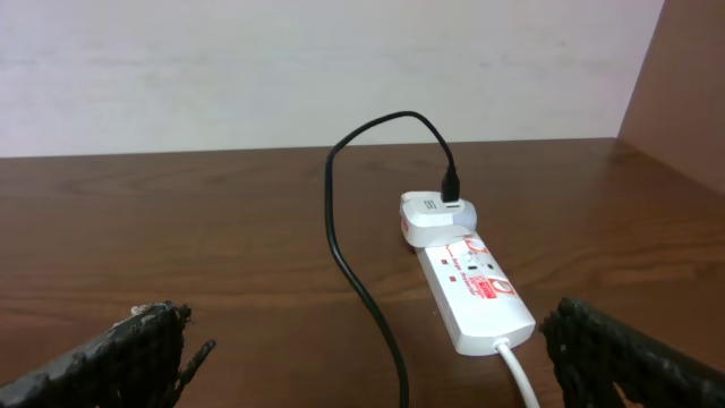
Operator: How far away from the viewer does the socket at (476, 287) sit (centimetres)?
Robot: approx. 30.7 cm
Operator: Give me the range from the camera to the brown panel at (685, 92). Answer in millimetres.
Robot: approx. 546 mm
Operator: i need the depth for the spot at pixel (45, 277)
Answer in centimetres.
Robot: approx. 35.7 cm
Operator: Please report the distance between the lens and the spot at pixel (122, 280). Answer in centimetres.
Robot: approx. 35.0 cm
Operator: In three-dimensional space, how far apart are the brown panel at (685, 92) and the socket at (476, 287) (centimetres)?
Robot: approx. 51.6 cm
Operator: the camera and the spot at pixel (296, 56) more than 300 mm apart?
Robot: yes
